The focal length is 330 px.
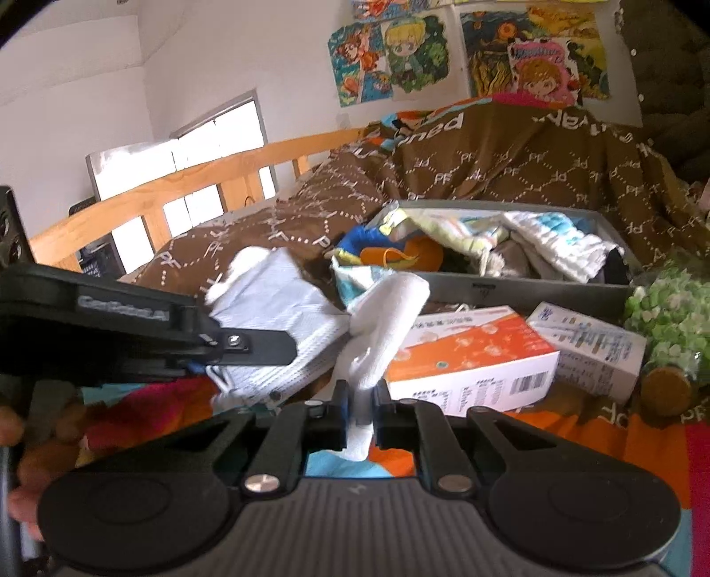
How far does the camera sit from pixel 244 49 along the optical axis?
1.25m

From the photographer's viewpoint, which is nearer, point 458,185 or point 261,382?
point 261,382

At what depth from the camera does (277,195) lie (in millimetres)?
699

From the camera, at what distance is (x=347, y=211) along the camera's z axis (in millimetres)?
504

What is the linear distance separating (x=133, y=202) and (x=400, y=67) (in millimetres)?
1099

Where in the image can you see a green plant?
(669, 311)

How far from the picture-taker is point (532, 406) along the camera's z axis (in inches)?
8.35

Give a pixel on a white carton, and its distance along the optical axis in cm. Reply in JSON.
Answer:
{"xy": [591, 350], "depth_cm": 20.9}

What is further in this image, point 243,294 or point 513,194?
point 513,194

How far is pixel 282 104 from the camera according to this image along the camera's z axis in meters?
1.35

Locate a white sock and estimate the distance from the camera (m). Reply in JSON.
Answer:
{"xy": [386, 319], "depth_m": 0.138}

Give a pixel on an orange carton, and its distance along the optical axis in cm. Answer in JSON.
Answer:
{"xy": [466, 350], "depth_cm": 20.6}

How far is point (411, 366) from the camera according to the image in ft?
0.64

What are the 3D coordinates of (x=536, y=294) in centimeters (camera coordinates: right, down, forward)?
(16.6, -1.2, 27.7)

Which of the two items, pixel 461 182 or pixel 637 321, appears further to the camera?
pixel 461 182

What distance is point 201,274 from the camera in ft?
1.13

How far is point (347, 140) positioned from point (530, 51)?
0.75m

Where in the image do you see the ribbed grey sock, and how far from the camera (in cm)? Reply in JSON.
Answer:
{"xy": [274, 311], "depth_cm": 18.0}

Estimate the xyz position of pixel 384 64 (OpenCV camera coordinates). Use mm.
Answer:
(101, -967, 1041)

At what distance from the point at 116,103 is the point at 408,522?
2791 mm

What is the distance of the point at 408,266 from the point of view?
0.35 metres

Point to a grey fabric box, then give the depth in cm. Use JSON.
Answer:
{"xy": [510, 289], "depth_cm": 28.7}

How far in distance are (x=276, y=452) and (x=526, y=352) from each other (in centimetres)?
18.7
